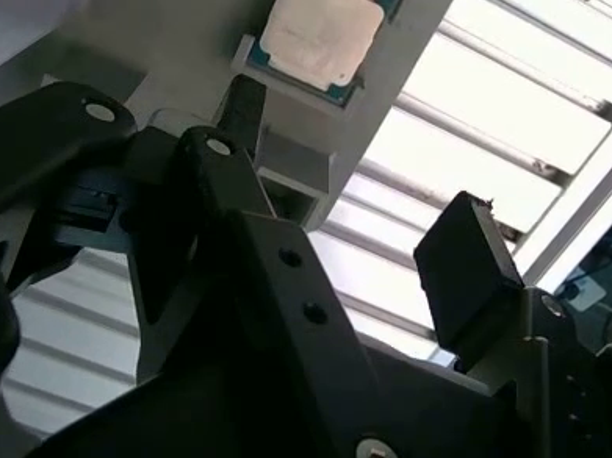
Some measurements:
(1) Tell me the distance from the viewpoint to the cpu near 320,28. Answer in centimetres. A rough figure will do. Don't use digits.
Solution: Twenty-five centimetres
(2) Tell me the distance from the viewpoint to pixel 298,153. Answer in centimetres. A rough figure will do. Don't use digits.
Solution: Twenty-nine centimetres
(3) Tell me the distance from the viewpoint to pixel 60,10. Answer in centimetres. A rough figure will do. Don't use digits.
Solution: Twenty-four centimetres
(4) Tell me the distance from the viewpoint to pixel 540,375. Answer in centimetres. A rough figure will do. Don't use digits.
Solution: Nine centimetres
